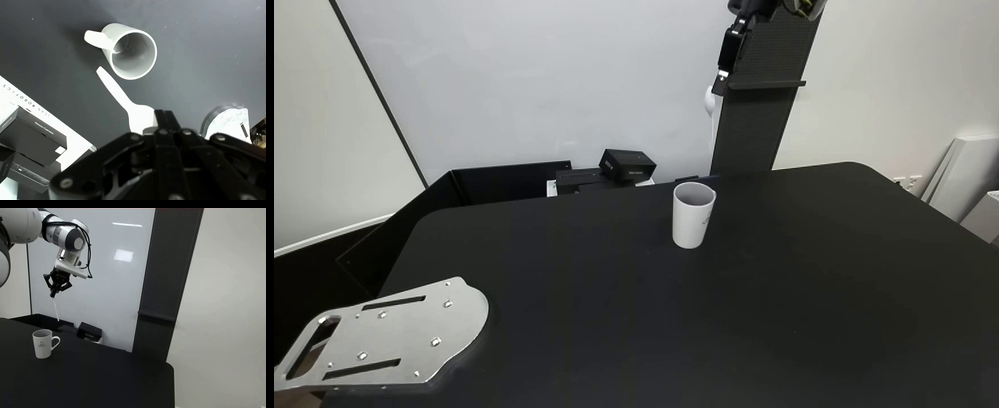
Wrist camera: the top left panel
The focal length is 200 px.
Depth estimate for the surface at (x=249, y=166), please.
About 0.11 m
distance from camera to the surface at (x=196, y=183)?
About 0.09 m
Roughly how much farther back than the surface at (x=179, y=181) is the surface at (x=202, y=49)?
About 0.47 m
